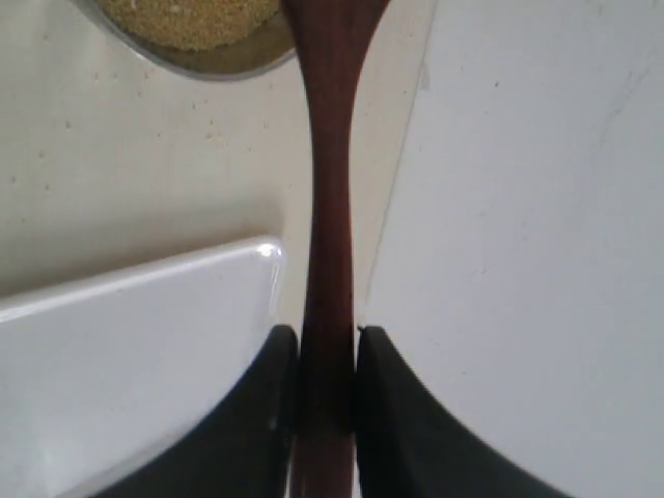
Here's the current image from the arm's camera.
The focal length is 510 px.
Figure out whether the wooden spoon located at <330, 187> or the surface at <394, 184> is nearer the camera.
The wooden spoon located at <330, 187>

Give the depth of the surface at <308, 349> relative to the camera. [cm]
10.2 centimetres

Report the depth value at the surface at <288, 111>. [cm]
33.2 centimetres

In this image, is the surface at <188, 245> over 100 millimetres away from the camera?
Yes

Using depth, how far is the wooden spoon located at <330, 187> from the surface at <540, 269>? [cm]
33.2 centimetres

